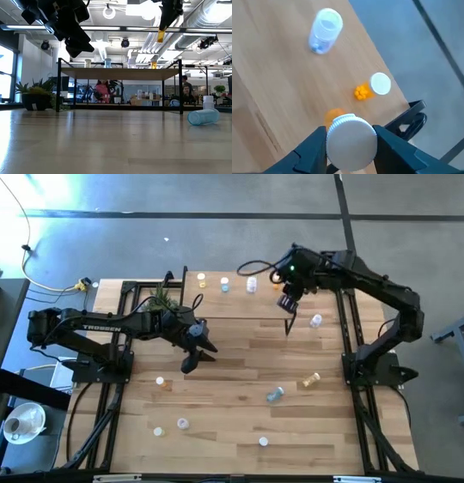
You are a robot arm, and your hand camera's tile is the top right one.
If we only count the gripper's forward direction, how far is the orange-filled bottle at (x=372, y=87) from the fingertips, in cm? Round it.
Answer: Close to 11 cm.
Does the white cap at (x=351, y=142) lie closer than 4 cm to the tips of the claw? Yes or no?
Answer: yes
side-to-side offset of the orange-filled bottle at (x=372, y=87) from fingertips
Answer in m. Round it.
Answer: About 0.03 m right, I think.
